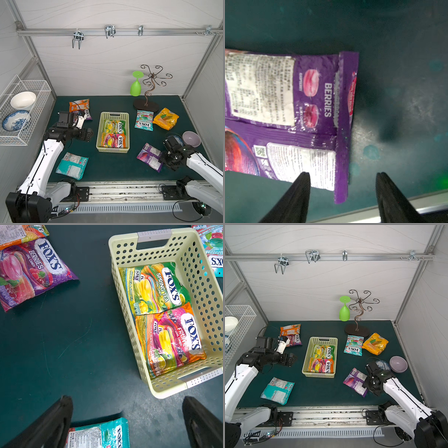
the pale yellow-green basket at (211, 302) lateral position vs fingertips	0.19 m right
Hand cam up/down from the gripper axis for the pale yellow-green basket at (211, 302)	up
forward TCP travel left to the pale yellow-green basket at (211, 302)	0.22 m
